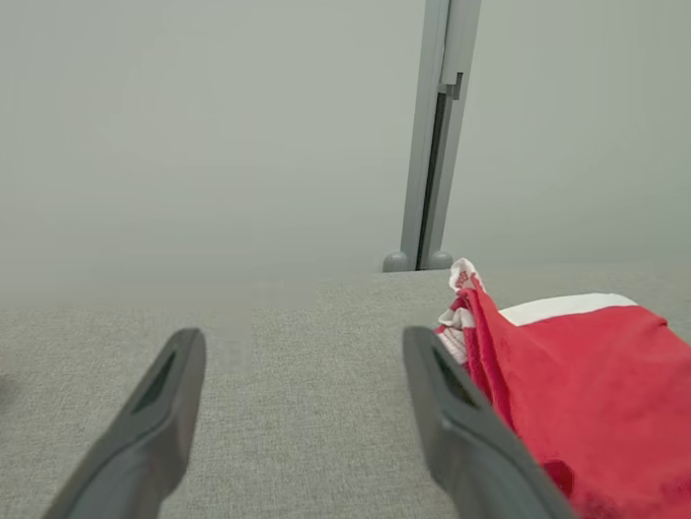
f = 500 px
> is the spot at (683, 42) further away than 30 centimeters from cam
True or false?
True.
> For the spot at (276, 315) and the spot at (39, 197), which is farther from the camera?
The spot at (39, 197).
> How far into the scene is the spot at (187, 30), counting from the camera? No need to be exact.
Roughly 62 centimeters.
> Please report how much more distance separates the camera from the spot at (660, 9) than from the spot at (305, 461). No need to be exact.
Roughly 46 centimeters.
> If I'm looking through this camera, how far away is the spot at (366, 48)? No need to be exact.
Roughly 67 centimeters.
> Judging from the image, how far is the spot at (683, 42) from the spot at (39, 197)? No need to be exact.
Roughly 92 centimeters.
